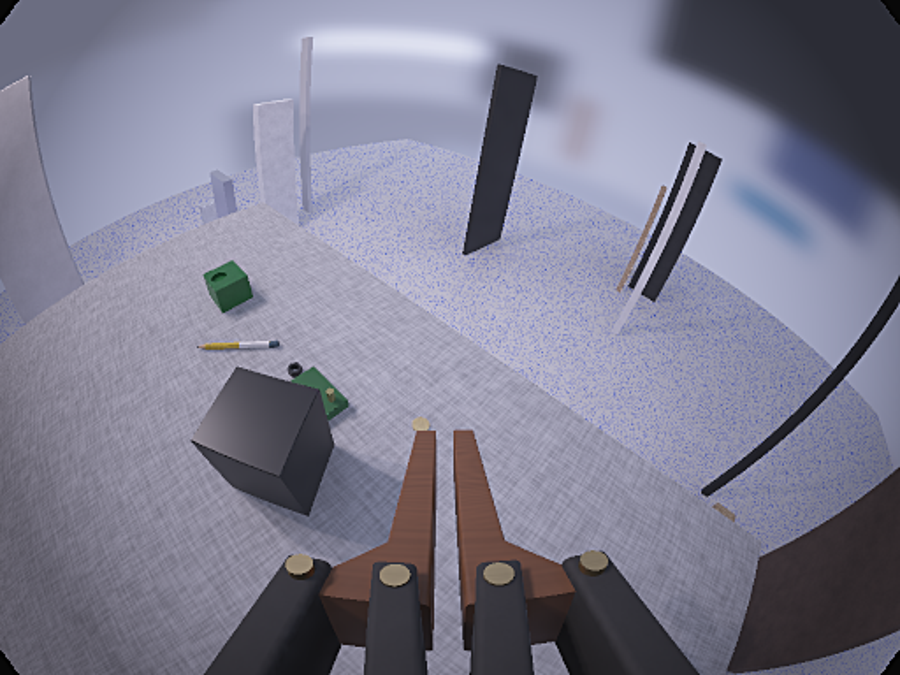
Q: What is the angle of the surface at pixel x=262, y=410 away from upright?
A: 90°
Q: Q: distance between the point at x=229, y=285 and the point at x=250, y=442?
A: 12.1 inches
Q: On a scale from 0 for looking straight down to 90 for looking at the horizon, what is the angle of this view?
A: 47°
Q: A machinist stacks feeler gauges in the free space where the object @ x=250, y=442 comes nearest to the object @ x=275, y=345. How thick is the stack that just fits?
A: 4.4 inches
